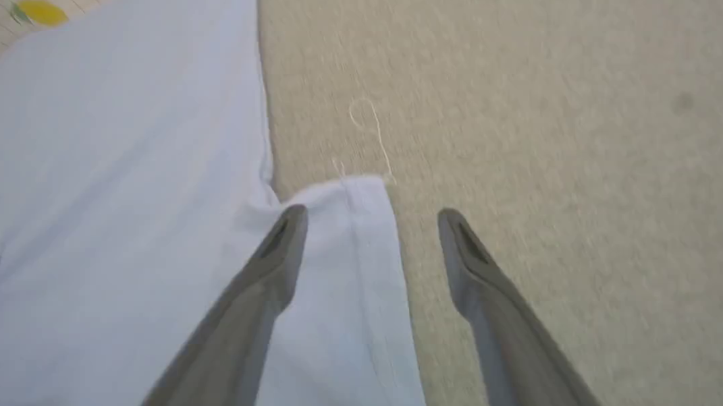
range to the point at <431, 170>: 0.17 m
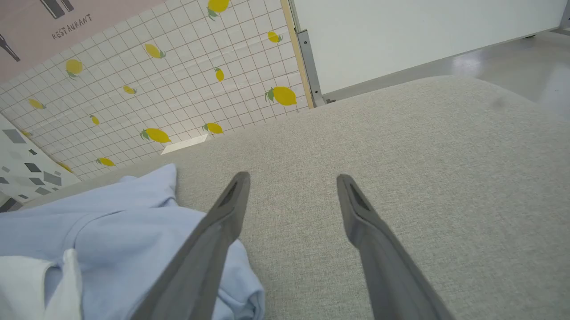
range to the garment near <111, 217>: 0.22 m
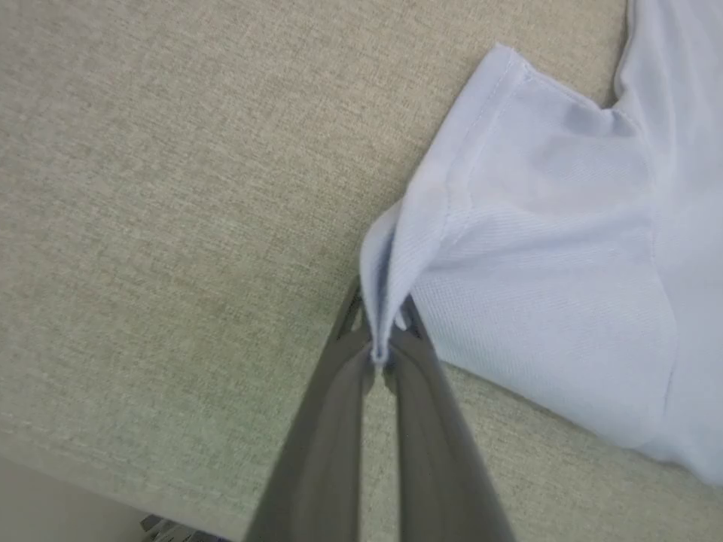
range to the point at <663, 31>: 0.17 m
